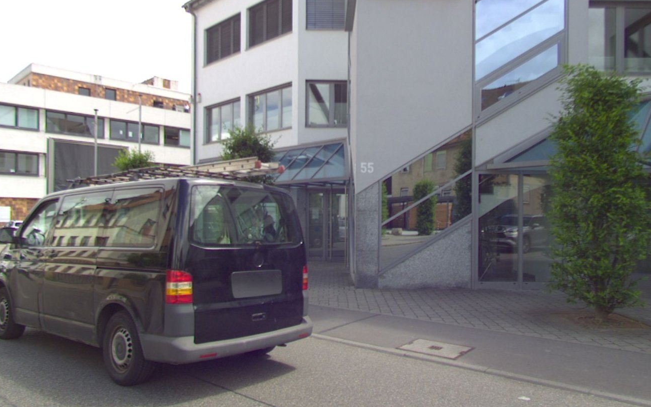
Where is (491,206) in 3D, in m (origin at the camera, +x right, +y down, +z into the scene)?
(3.50, 0.06, 10.59)

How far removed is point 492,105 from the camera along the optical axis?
10301 mm

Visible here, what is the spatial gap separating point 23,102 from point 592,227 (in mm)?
43915

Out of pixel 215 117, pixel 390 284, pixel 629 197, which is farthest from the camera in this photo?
pixel 215 117

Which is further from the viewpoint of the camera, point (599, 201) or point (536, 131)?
point (536, 131)

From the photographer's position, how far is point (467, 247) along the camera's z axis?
1020 cm

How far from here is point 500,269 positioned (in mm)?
14672

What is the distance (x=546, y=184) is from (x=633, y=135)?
154 inches

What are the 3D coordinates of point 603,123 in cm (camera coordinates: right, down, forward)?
(384, -107, 695)

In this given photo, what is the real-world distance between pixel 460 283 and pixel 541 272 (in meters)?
2.92

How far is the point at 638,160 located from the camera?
23.1ft

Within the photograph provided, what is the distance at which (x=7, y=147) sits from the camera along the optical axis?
3906cm

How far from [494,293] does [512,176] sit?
247 cm

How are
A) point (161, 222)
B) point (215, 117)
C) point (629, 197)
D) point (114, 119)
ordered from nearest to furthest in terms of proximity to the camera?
point (161, 222) → point (629, 197) → point (215, 117) → point (114, 119)

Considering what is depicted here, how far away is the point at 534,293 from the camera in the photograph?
9.82m

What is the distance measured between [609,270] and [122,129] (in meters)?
49.8

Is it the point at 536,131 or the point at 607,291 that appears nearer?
the point at 607,291

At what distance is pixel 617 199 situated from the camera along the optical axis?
22.6 ft

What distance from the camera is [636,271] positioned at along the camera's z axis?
689 cm

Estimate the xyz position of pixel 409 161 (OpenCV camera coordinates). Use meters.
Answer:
(1.71, -0.83, 10.24)

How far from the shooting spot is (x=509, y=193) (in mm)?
10585

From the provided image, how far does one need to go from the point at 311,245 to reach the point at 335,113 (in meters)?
12.9

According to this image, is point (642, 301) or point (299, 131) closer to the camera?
point (642, 301)
